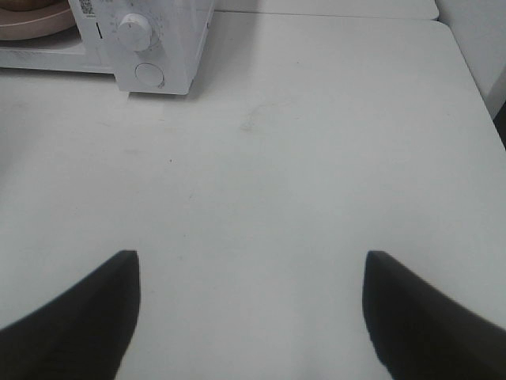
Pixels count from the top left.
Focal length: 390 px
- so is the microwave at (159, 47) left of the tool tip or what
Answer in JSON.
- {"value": true}
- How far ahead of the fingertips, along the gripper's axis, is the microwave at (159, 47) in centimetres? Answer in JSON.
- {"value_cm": 38.6}
